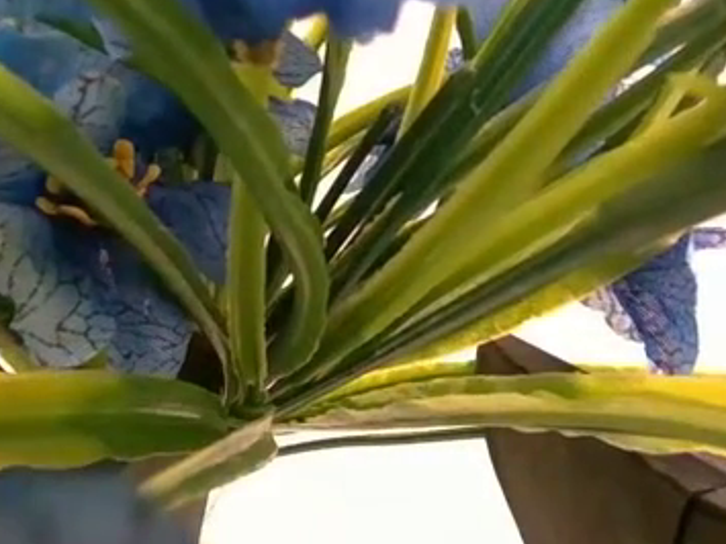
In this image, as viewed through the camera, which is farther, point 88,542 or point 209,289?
point 209,289

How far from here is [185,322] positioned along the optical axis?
0.326 ft

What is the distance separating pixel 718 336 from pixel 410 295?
0.967 feet

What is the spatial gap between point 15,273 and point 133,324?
19 mm

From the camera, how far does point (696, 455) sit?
7.0 centimetres

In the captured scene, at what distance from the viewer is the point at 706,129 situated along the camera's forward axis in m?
0.08

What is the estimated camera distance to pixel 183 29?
6.8 centimetres

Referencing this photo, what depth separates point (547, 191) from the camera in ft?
0.30

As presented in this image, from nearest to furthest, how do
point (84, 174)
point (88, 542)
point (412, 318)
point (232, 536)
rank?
point (88, 542) < point (84, 174) < point (412, 318) < point (232, 536)

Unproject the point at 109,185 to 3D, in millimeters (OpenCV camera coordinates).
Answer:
(-32, -11, 79)

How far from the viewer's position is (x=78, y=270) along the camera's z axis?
0.311 feet

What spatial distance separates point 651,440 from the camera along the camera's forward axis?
73 millimetres

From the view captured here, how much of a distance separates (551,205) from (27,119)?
0.07 m

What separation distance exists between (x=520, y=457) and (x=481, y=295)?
22 millimetres

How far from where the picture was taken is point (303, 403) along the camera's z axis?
0.11 metres

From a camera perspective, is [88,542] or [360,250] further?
[360,250]

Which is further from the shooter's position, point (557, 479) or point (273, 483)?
point (273, 483)

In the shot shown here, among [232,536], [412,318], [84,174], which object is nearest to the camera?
[84,174]

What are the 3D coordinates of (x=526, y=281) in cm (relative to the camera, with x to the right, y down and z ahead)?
(2.2, 0.1, 9.5)

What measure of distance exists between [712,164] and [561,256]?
2.1cm

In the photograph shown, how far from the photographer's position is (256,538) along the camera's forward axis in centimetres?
29.3

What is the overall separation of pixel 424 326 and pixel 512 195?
0.02 meters

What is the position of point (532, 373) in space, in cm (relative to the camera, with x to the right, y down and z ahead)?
(2.2, 1.3, 9.2)
